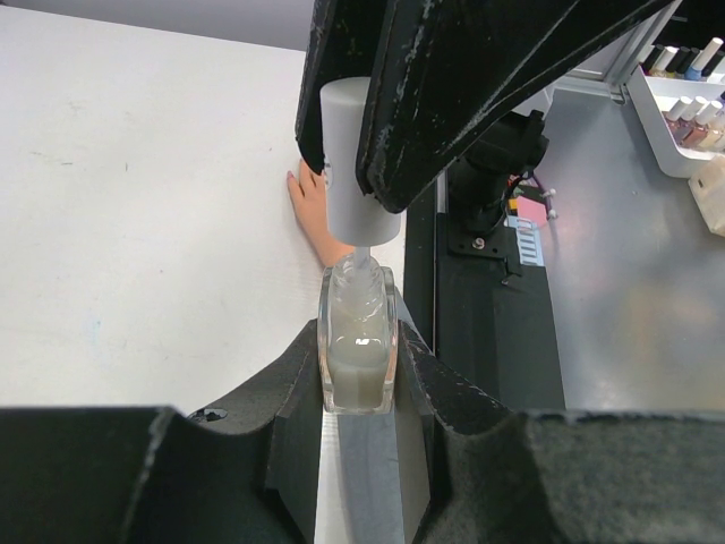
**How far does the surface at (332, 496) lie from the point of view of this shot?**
Approx. 0.376 m.

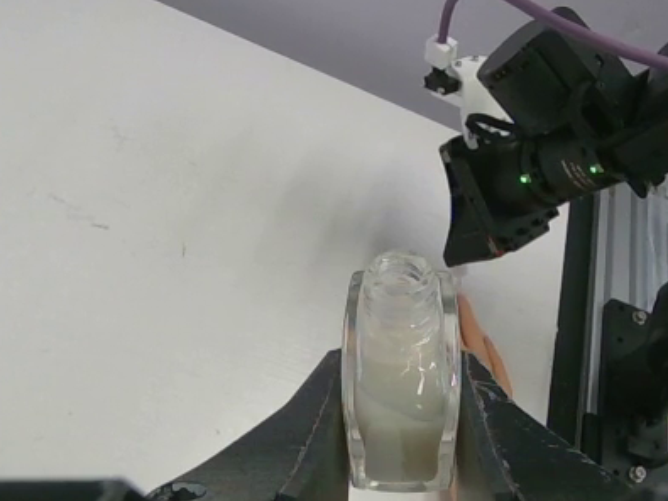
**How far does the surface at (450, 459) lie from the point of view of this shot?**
Approx. 0.121 m.

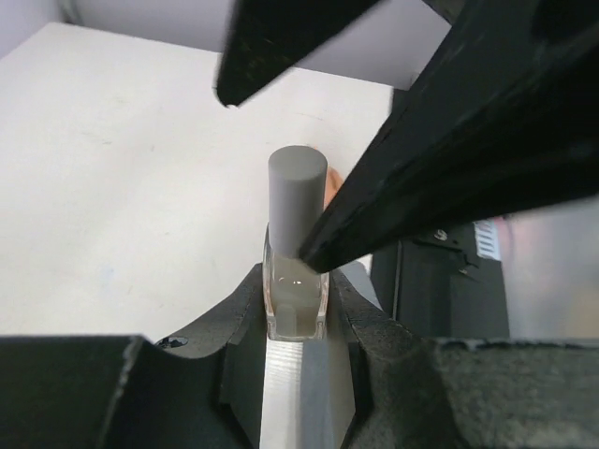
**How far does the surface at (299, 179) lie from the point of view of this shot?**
Approx. 0.095 m.

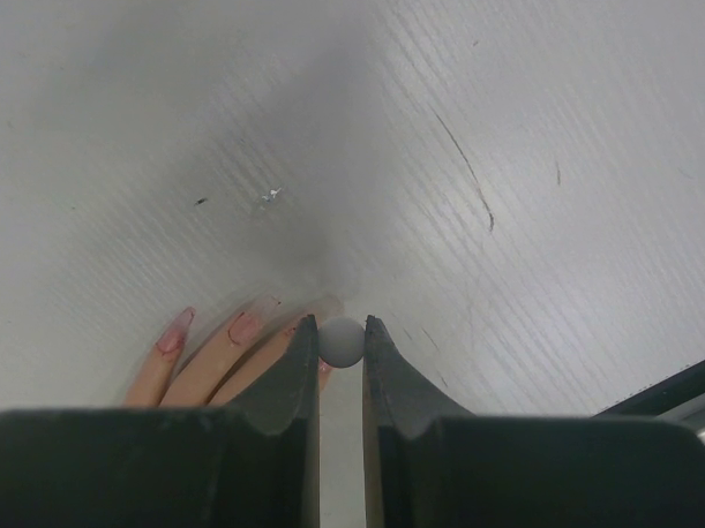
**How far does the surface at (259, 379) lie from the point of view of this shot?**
Approx. 0.093 m.

